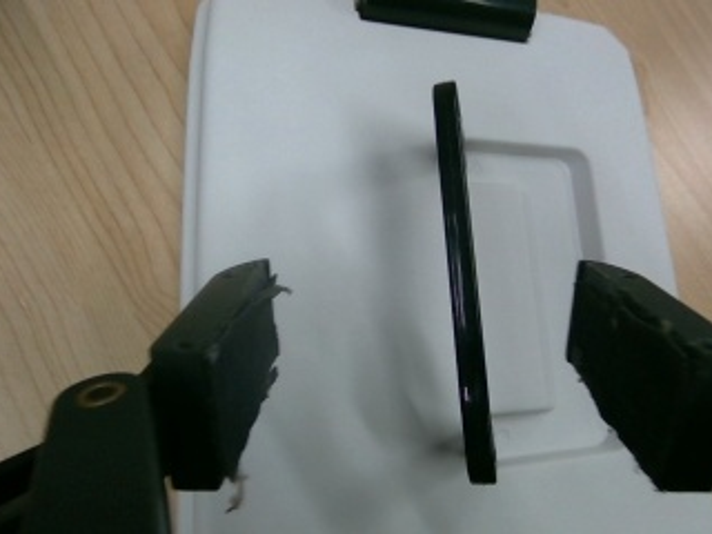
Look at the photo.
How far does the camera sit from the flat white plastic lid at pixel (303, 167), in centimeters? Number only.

15.6

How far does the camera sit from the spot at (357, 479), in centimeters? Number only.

14.3

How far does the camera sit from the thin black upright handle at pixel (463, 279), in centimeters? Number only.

12.2

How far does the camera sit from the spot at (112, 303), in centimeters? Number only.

15.9

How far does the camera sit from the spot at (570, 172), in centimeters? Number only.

18.7

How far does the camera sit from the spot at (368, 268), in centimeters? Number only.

15.4

